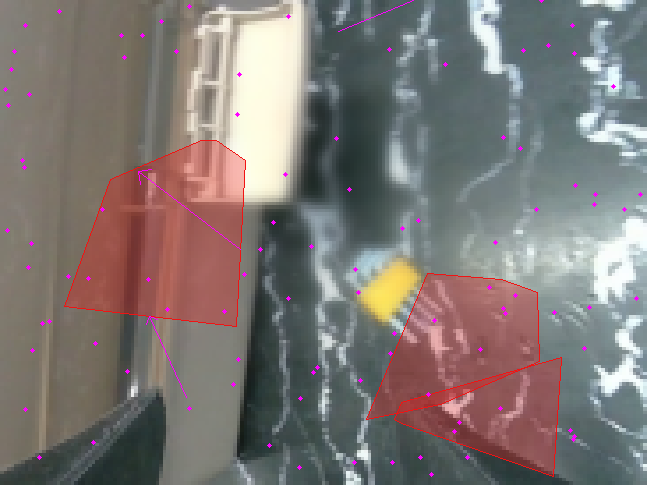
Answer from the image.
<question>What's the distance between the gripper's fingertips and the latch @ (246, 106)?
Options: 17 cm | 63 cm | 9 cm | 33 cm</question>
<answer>17 cm</answer>
